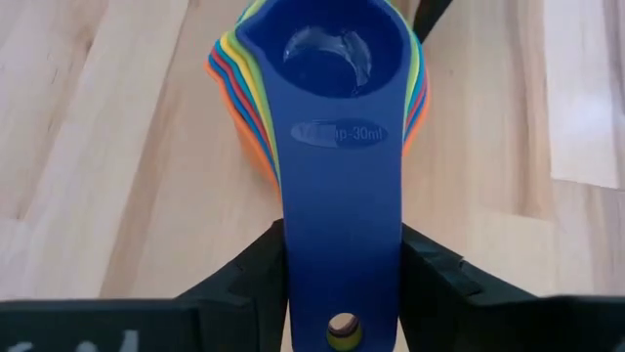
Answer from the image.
Q: How far off is the spot at pixel x=141, y=242 from the spot at pixel x=183, y=102, in metres?
A: 0.08m
Q: Between the spot at pixel x=462, y=188 and the spot at pixel x=533, y=226, how far is it, in metres?
A: 0.05m
Q: Need to know how much deeper the spot at pixel x=183, y=102 is than the spot at pixel x=346, y=41. Measure in metres.
A: 0.07m
Q: How far from the spot at pixel x=75, y=172 is the spot at pixel x=346, y=41, in metres?
A: 0.15m
Q: Is the camera more than 0.4m away from the spot at pixel x=533, y=226? Answer yes or no.
A: no
Q: Give me the range from the camera to the spot at pixel x=462, y=188. Measure in metres.
A: 0.18m
